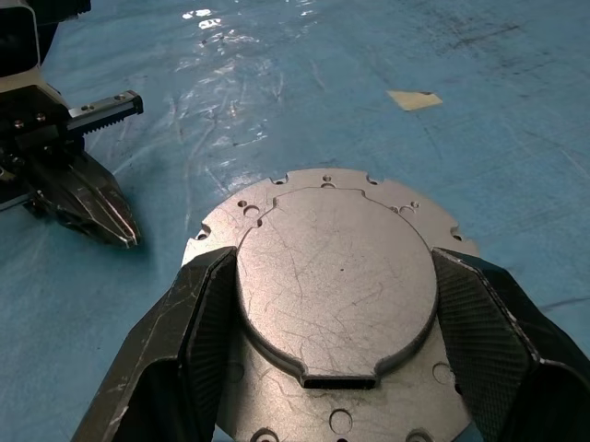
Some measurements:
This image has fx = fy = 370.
i need the depth for point <269, 88>
(A) 80 cm
(B) 47 cm
(C) 27 cm
C
Check if point <416, 152> is closer to camera than point <143, 332>.
(A) No
(B) Yes
A
Calculate the distance from point <416, 152> to point <269, 88>.
(A) 23 cm
(B) 13 cm
B
What is the distance between the camera and point <397, 310>?
(A) 9 cm
(B) 15 cm
A
I need to know: is point <512, 369> nearer the camera than point <89, 35> is?
(A) No
(B) Yes
B
Point <245, 344> — depth?
(A) 9 cm
(B) 4 cm
A
If you measured straight from point <143, 332> to point <89, 35> with a ruler, what would you get?
(A) 82 cm
(B) 47 cm
B
